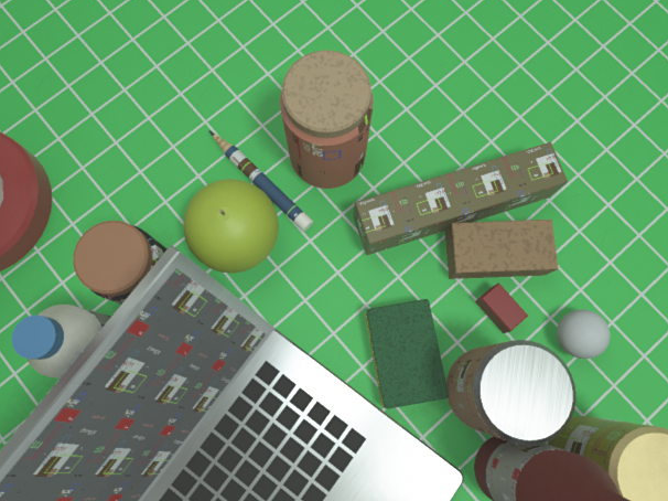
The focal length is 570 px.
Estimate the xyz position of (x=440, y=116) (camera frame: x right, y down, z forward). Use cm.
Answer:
(10.7, -13.4, 57.3)

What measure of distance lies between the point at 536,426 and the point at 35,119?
53.5cm

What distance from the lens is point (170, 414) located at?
0.438 metres

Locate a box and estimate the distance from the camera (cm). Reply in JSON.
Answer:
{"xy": [501, 248], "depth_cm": 50.9}

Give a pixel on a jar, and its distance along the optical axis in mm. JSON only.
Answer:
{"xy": [115, 258], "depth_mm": 423}

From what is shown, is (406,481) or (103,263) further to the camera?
(406,481)

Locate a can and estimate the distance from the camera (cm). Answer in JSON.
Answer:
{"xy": [513, 392], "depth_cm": 40.7}

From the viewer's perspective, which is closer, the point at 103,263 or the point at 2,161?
the point at 103,263

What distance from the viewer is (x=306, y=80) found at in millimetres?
438

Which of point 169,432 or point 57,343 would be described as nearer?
point 57,343

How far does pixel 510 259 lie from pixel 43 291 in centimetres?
43.0

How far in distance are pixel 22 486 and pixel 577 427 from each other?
1.328 ft

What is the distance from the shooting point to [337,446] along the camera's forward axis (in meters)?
0.492

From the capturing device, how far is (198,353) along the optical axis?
1.387 ft

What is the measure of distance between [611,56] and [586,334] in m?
0.298

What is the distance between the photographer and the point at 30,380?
515mm

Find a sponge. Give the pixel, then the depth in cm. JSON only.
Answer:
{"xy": [406, 354], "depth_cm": 49.5}

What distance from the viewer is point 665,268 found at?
21.25 inches

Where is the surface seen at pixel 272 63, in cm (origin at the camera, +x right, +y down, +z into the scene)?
(-6.3, -19.1, 58.5)

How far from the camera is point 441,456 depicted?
1.615 ft

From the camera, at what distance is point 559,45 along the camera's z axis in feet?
1.938
